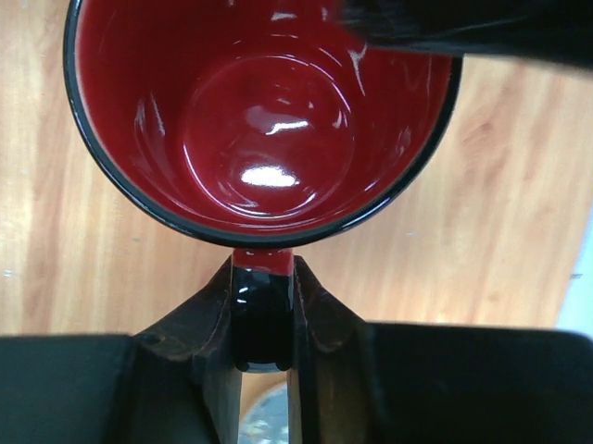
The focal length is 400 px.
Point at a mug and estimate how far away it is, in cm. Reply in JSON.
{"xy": [261, 127], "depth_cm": 14.1}
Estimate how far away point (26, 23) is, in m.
0.183
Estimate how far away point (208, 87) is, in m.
0.137
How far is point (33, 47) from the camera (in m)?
0.186
